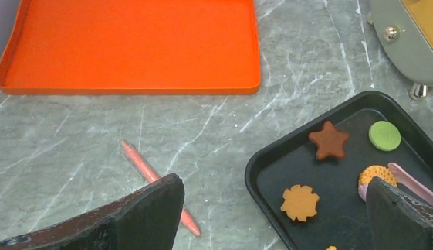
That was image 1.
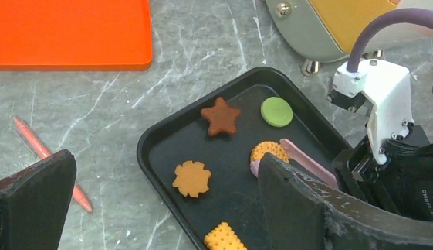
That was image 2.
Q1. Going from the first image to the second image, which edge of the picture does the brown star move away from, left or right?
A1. right

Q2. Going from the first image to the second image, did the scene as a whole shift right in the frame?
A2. no

